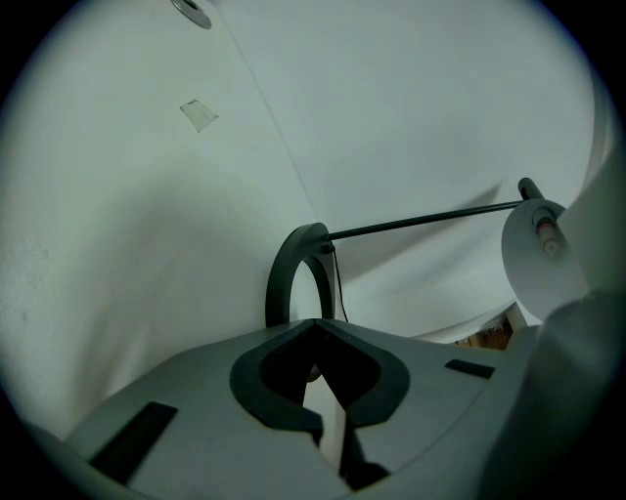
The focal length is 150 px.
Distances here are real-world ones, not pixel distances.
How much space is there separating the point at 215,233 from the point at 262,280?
49 millimetres

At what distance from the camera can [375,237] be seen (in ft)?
1.00

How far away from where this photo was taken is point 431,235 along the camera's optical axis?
0.28 m

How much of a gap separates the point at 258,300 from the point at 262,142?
0.17 m

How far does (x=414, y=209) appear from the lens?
0.25m

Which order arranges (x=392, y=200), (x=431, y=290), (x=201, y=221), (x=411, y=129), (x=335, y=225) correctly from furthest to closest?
1. (x=431, y=290)
2. (x=335, y=225)
3. (x=392, y=200)
4. (x=411, y=129)
5. (x=201, y=221)

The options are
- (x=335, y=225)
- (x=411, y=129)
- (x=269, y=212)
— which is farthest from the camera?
(x=335, y=225)

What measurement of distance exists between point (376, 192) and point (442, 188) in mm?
136

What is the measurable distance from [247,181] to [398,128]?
0.23 meters

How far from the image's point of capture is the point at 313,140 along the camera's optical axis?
7.86 inches

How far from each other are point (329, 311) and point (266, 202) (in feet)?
0.55

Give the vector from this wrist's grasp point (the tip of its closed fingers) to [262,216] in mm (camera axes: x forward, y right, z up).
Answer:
(14, -50, 82)

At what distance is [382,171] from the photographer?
217 millimetres

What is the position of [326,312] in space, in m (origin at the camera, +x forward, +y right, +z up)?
(0.204, 0.022, -0.093)

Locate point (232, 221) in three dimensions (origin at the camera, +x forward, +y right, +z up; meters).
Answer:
(0.091, -0.052, 0.019)

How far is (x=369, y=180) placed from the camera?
0.23m

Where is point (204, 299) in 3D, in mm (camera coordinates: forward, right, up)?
(63, -53, -25)

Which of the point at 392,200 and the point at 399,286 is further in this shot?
the point at 399,286

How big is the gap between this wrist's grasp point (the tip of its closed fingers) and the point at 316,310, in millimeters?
84

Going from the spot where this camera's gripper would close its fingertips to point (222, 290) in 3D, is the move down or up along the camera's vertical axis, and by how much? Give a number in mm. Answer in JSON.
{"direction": "up", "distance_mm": 30}

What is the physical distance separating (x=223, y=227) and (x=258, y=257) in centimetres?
3.6

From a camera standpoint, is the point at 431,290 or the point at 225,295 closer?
the point at 225,295

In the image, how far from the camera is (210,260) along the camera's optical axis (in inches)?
2.79

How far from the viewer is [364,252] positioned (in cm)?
33.3

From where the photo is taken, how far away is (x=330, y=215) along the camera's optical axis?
0.29 m

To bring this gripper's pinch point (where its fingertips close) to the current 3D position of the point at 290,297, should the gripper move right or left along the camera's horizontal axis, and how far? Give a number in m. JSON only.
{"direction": "left", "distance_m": 0.024}

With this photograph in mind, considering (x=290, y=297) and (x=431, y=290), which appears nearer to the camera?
(x=290, y=297)
